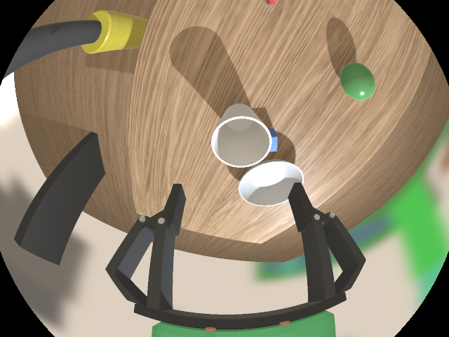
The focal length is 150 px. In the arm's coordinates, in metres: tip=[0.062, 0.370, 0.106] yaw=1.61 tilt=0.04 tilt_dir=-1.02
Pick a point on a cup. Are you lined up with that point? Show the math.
Cup: pixel (240, 137)
Spot straight below the gripper: (235, 114)
Offset right in the image: about 0.011 m
Offset up in the image: about -0.035 m
Image right, in the arm's axes = (cos(yaw), sin(yaw)) = (cos(1.61), sin(1.61)) = (-0.039, 0.999)
Image up, in the arm's axes = (-sin(yaw), cos(yaw)) = (-0.999, -0.039)
Move = offset right * image right + offset up * image up = 0.011 * (-0.039, 0.999) + (-0.035) * (-0.999, -0.039) = (0.035, 0.012) m
Target = tip + move = (0.062, 0.370) + (0.035, 0.012) = (0.097, 0.382) m
Length of the move = sqrt(0.035^2 + 0.012^2) = 0.037 m
Lined up (within 0.02 m)? 0.037 >= 0.02, so no
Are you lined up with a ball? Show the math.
Ball: pixel (357, 81)
Spot straight below the gripper: (235, 114)
Offset right in the image: about 0.182 m
Offset up in the image: about 0.101 m
Image right, in the arm's axes = (cos(yaw), sin(yaw)) = (cos(1.61), sin(1.61)) = (-0.039, 0.999)
Image up, in the arm's axes = (-sin(yaw), cos(yaw)) = (-0.999, -0.039)
Move = offset right * image right + offset up * image up = 0.182 * (-0.039, 0.999) + 0.101 * (-0.999, -0.039) = (-0.108, 0.178) m
Target = tip + move = (0.062, 0.370) + (-0.108, 0.178) = (-0.046, 0.548) m
Length of the move = sqrt((-0.108)^2 + 0.178^2) = 0.208 m
Lined up (within 0.02 m)? 0.208 >= 0.02, so no
